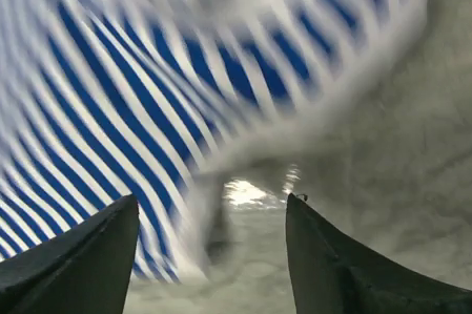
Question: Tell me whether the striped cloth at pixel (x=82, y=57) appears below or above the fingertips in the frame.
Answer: above

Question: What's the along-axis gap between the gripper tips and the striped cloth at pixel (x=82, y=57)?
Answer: 2.6 inches

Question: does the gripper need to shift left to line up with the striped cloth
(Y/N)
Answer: Y

